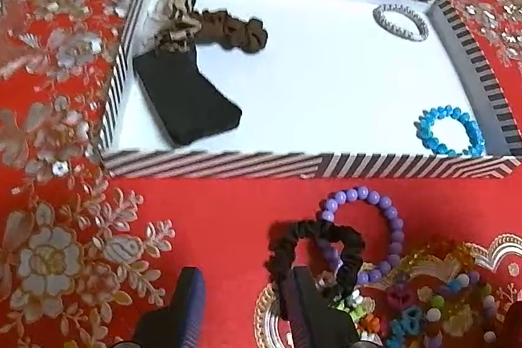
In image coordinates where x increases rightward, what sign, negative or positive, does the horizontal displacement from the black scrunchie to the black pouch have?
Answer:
negative
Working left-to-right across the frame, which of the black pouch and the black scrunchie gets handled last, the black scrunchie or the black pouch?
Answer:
the black scrunchie
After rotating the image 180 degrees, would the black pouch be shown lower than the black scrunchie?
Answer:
yes
